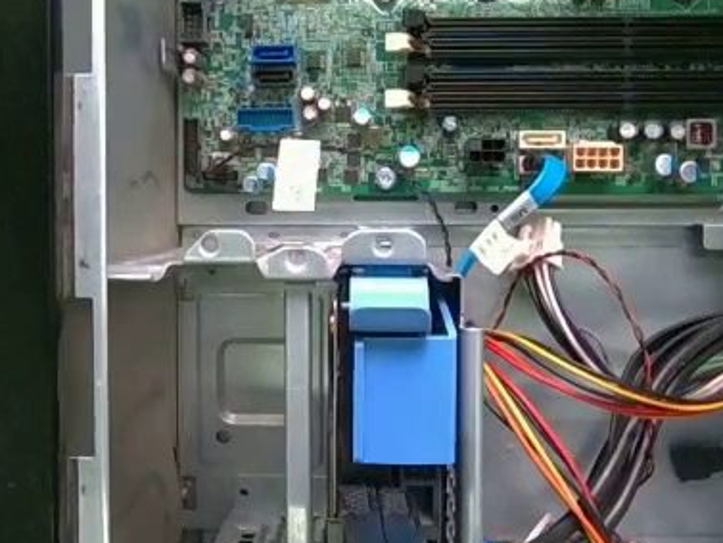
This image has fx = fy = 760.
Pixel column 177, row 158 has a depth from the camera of 30 centimeters.
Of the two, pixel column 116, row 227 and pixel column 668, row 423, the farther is pixel column 668, row 423.
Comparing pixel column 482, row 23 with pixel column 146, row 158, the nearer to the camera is pixel column 146, row 158.
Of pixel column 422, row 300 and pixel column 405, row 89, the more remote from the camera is pixel column 405, row 89.
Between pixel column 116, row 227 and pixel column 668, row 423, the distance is 25 centimeters.
